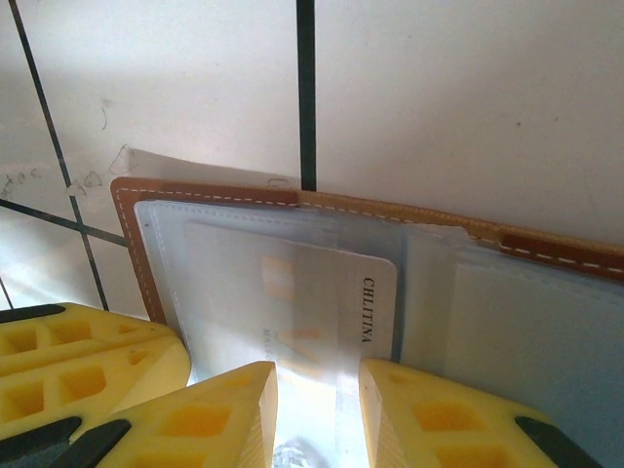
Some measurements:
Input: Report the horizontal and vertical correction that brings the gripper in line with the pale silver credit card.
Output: Jog 4 mm to the left and 17 mm up.
